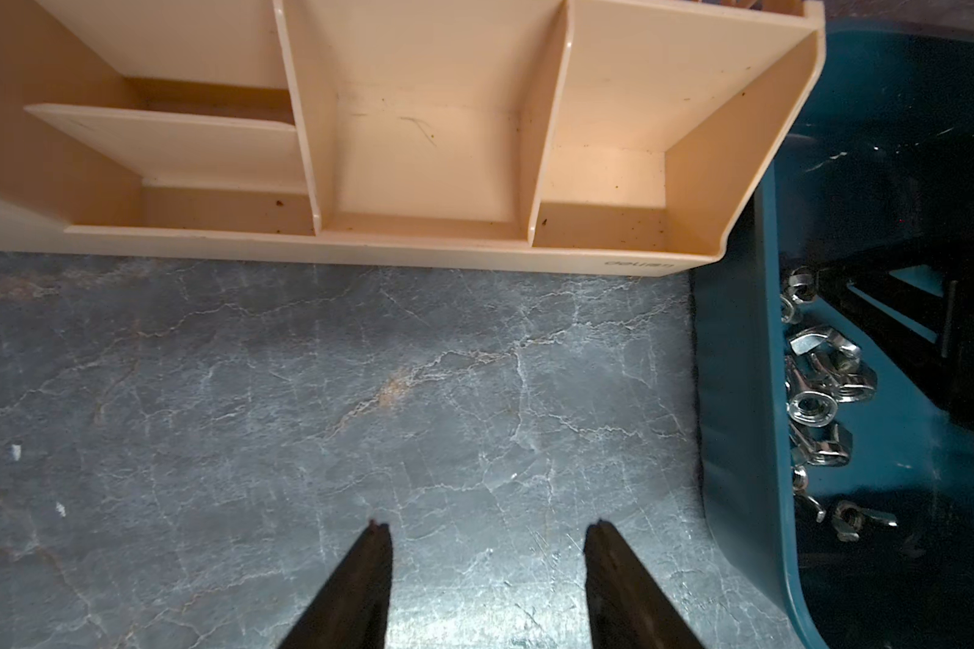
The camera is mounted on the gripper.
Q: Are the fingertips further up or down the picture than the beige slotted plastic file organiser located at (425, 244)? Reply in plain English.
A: In the picture, the fingertips appear further down.
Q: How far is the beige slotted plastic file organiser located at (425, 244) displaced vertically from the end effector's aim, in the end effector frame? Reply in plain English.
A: Should be 3.8 centimetres up.
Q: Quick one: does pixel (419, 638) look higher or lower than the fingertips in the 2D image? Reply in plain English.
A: Pixel (419, 638) is lower in the 2D image.
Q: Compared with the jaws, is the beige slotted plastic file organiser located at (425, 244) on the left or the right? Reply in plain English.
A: Left, as far as I can tell.
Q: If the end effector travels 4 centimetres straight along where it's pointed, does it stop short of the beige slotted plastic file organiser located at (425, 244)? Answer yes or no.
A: yes
